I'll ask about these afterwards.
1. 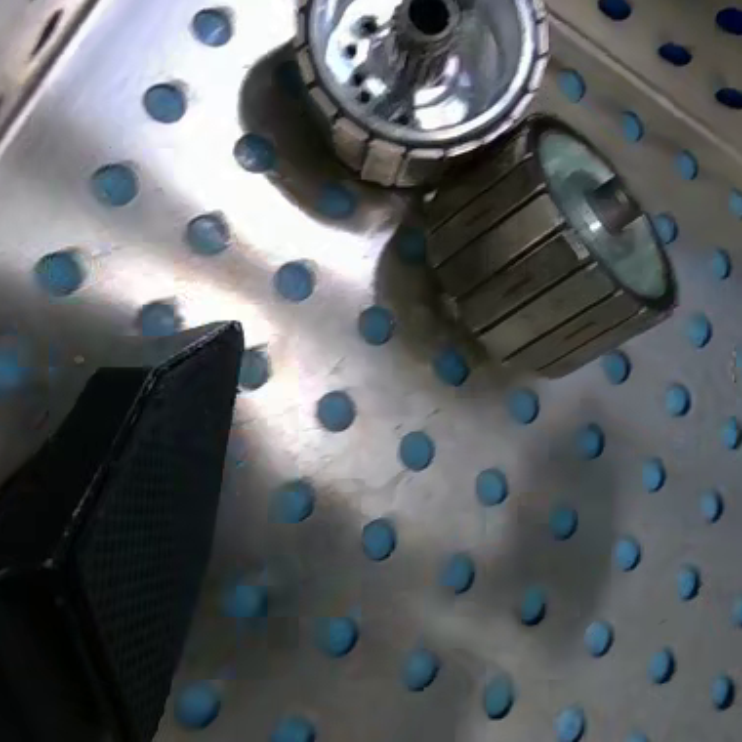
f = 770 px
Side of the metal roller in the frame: right.
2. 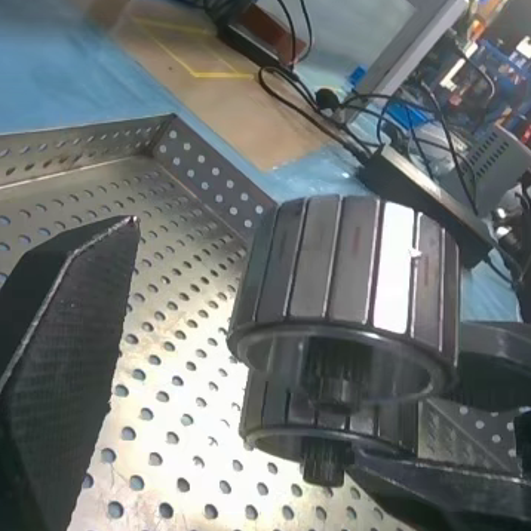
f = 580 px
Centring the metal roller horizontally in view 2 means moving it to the left.
